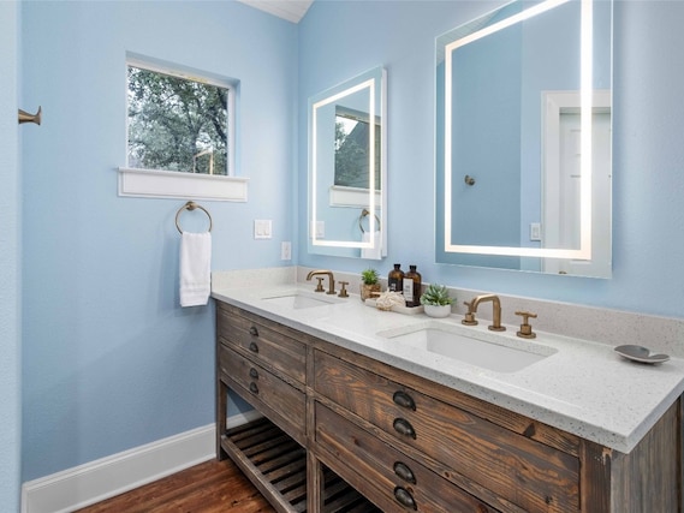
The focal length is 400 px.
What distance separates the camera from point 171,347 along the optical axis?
198 cm

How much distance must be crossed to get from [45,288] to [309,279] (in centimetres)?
116

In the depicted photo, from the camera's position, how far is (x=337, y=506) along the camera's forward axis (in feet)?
5.15

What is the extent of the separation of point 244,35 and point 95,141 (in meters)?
0.98

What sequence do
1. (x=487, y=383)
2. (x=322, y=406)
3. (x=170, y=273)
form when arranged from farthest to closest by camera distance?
(x=170, y=273), (x=322, y=406), (x=487, y=383)

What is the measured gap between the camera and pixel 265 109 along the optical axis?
2.26 meters

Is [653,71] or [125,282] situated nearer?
[653,71]

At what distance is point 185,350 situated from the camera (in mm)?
2028

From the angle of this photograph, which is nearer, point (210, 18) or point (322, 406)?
point (322, 406)

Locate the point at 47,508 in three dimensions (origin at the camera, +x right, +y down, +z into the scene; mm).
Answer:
(-1232, 1056, 1669)

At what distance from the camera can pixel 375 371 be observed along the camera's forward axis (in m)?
1.12

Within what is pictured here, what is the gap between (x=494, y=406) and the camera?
84cm

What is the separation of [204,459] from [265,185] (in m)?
1.49

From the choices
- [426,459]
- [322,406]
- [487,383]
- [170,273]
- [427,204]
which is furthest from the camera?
[170,273]

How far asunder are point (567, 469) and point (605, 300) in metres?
0.61

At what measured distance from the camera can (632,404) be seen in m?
0.76

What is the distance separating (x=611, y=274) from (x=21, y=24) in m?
2.18

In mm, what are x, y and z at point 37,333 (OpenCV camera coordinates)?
(-1240, 313, 1625)

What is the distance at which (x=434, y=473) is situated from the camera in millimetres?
976

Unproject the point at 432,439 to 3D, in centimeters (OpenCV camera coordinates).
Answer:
(22, 44, 98)

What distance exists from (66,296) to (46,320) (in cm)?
12

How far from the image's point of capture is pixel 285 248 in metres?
2.37
